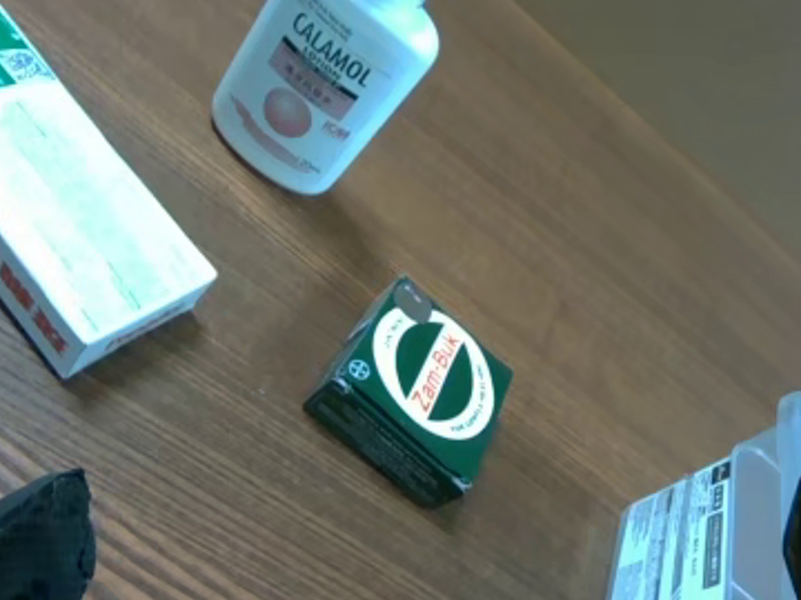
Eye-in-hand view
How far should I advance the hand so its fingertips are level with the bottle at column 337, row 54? 0.195m
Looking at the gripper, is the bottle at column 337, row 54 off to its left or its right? Left
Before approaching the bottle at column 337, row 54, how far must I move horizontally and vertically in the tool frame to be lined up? 0.038m left and 0.023m up
